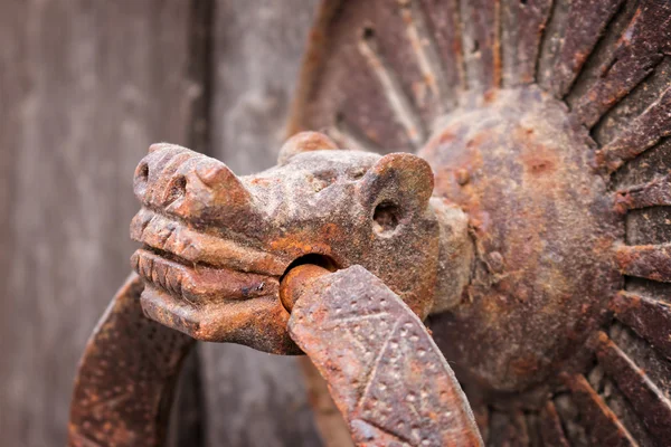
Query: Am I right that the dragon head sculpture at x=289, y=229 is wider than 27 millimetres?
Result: Yes.
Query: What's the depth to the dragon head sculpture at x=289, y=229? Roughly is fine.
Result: 21 centimetres.
